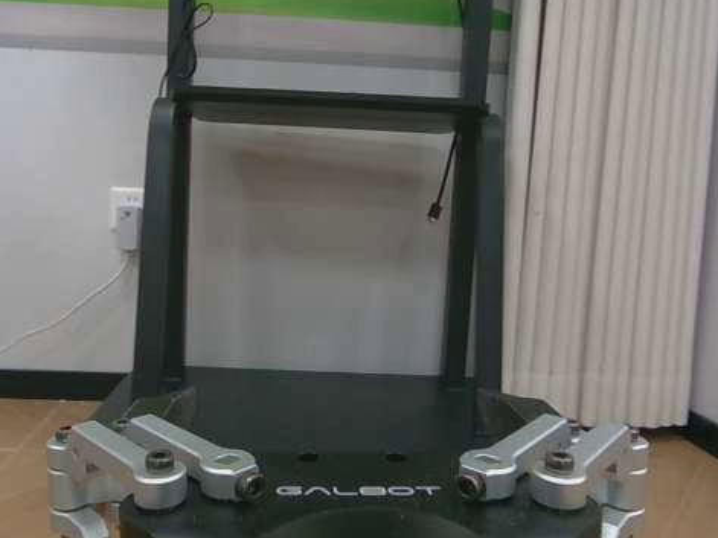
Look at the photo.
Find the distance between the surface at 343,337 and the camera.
Approximately 1.244 m.
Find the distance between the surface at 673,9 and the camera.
Approximately 1.094 m.
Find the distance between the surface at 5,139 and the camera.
Approximately 1.095 m.
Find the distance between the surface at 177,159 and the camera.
Approximately 1.019 m.
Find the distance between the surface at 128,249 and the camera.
Approximately 1.125 m.
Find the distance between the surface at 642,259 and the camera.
Approximately 1.143 m.
